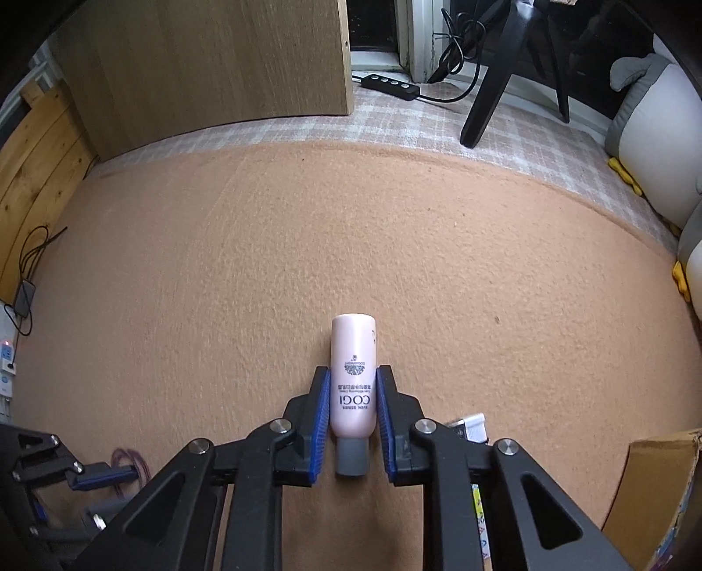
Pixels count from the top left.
- depth to point (533,154) (centimeters): 17.8
- nearer item, point (381,305) vs point (377,406): point (377,406)
- point (503,107)/point (313,211) closer to camera: point (313,211)
- Euclidean point (313,211)–point (225,106) (centimeters): 20.9
